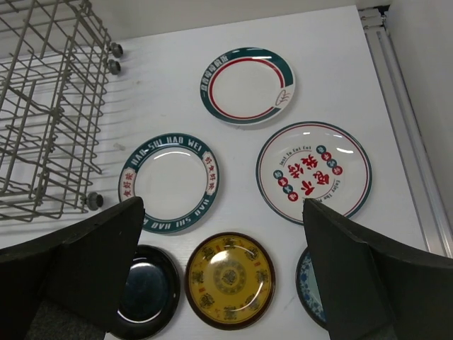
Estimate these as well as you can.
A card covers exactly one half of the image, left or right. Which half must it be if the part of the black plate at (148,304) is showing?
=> right
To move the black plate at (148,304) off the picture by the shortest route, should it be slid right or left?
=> left
